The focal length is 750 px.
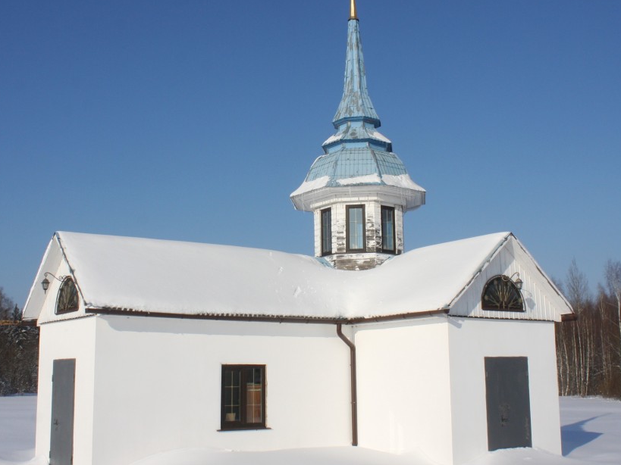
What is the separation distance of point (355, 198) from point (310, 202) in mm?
1613

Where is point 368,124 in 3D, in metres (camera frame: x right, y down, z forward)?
(1.80, -3.32, 23.09)

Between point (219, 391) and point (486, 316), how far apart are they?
5665 millimetres

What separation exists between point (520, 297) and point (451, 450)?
3.89 metres

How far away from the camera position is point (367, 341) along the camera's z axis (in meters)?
17.0

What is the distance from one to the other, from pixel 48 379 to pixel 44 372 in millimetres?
315

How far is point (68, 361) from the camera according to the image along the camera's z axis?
1519 cm

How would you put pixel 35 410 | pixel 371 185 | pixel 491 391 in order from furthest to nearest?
pixel 35 410 > pixel 371 185 > pixel 491 391

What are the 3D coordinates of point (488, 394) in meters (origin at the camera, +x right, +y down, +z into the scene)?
(3.61, 3.29, 15.40)

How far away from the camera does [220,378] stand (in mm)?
15249

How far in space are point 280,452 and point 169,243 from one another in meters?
5.65

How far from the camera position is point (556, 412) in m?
16.5

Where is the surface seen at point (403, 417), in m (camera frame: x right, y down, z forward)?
(1.92, 3.82, 15.67)

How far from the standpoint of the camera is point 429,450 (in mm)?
14934

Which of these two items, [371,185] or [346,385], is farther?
[371,185]

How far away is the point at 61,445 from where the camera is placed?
15148 millimetres

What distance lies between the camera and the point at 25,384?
179 ft

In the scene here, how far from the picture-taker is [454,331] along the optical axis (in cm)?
1490

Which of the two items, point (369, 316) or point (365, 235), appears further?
point (365, 235)

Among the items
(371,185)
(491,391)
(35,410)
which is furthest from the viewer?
(35,410)

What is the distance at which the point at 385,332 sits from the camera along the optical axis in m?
16.5

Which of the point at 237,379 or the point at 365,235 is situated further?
the point at 365,235

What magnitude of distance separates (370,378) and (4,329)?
178ft
